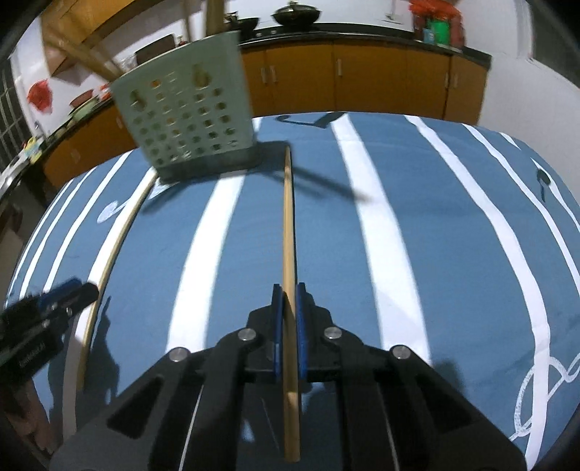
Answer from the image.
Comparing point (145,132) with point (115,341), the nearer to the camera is point (115,341).
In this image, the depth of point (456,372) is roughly 3.3 inches.
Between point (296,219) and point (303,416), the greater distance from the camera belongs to point (296,219).
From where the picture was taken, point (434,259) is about 5.3 inches away.
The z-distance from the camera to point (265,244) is 6.4 inches.
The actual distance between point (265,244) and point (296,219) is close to 1.3 inches.
